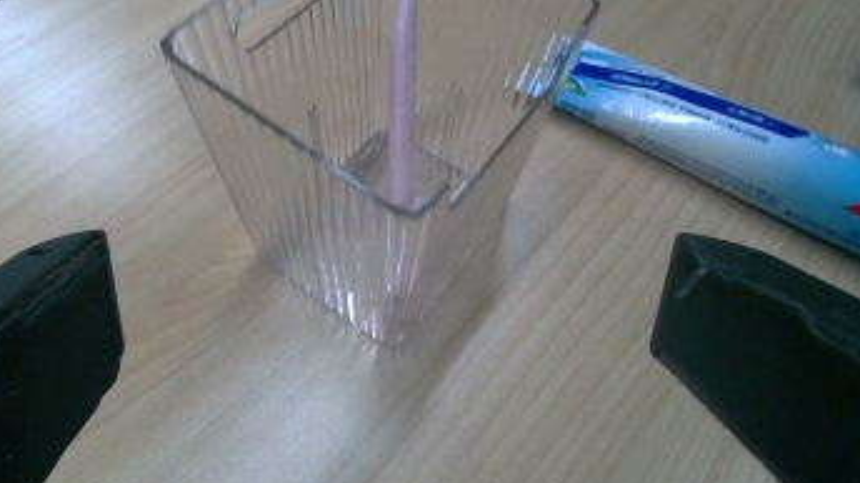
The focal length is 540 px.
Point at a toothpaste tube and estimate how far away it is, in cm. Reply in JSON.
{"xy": [781, 166], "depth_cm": 23.6}
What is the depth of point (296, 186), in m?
0.16
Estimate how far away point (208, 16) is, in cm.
16.1
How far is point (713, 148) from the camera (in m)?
0.25
